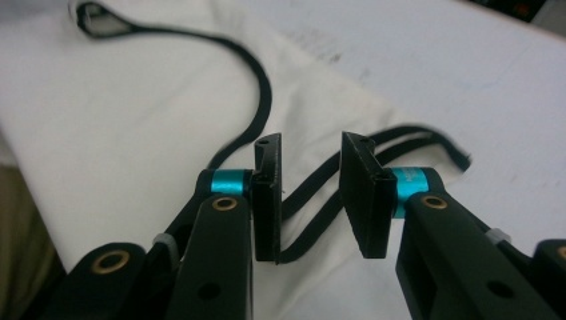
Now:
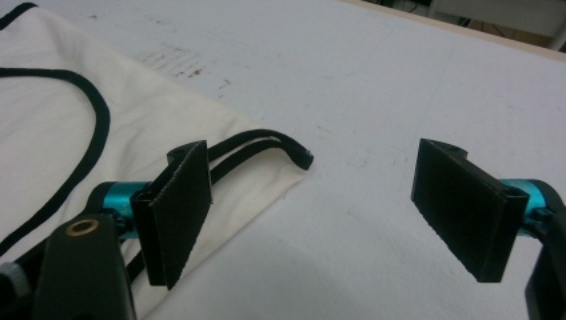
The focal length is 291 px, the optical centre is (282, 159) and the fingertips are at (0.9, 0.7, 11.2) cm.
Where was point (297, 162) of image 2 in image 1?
[456, 161]
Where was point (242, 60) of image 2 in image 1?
[377, 53]
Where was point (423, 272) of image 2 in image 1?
out of view
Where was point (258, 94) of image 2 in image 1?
[398, 88]
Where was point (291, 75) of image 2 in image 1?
[428, 76]
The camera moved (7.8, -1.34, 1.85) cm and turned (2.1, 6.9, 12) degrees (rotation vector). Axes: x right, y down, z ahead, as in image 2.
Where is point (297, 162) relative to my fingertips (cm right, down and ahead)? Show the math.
Match in image 1: (456, 161)
Lens distortion: small
Without the rotation = (456, 161) rotated by (-2.1, -6.9, -12) degrees = (409, 141)
Parallax in x = 409 - 297 = 112 px
Pixels from centre = 409 - 282 = 127 px
Depth = (focal length * move right - pixels from centre * move ahead) / parallax = (291 * 7.8 - 127 * 1.85) / 112 = (2269.8 - 234.95) / 112 = 2034.85 / 112 = 18.2 cm
Right of the camera = (x - centre x) * depth / focal length = (297 - 282) * 18.2 / 291 = 0.9 cm
Down from the camera = (y - centre y) * depth / focal length = (162 - 159) * 18.2 / 291 = 0.2 cm
From the fingertips = (right, down, depth) - fingertips = (0.9, 0.2, 18.2) - (0.9, 0.7, 11.2) = (0.0, -0.5, 7.0) cm
Between the fingers? no
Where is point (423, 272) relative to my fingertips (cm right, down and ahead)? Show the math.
Match in image 1: out of view, so can't triangulate
Estimated depth ~ 14.5 cm
Right of the camera = (x - centre x) * depth / focal length = (423 - 282) * 14.5 / 291 = 7.0 cm
Down from the camera = (y - centre y) * depth / focal length = (272 - 159) * 14.5 / 291 = 5.6 cm
From the fingertips = (right, down, depth) - fingertips = (7.0, 5.6, 14.5) - (0.9, 0.7, 11.2) = (6.1, 4.9, 3.3) cm
Between the fingers? no
